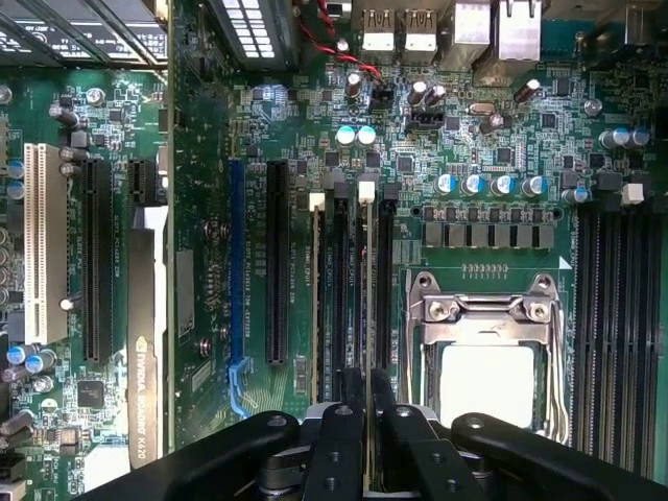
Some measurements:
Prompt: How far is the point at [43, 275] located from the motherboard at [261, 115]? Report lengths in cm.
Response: Best guess: 11.7 centimeters.

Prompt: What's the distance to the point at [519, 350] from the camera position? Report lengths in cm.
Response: 18.6 centimeters.

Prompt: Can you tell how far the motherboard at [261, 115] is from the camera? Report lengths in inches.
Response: Somewhere near 7.4 inches.

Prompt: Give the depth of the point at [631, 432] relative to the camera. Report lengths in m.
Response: The camera is 0.192 meters from the point at [631, 432].

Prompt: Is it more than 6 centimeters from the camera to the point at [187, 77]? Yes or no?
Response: yes

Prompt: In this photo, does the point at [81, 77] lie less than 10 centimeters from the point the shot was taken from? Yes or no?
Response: no

